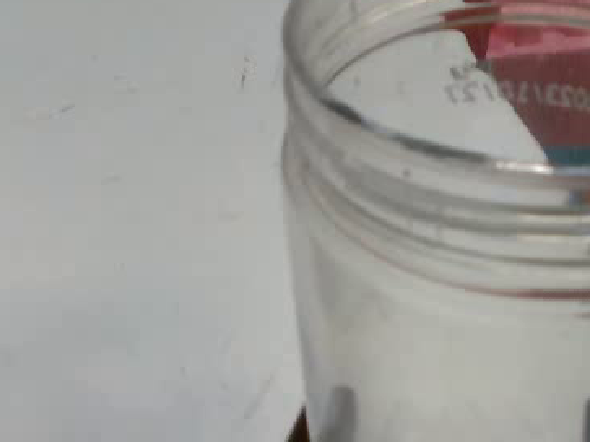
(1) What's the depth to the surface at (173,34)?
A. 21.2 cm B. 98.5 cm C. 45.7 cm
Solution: C
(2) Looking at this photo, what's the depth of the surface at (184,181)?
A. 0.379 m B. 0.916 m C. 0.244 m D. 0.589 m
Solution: A
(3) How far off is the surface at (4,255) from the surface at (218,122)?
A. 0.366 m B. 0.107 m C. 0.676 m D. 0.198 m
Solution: B
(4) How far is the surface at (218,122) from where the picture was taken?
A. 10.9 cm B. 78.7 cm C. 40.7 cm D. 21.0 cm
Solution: C
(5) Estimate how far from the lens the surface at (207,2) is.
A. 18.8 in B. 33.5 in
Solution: A
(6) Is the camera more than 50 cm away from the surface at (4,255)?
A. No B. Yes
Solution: A
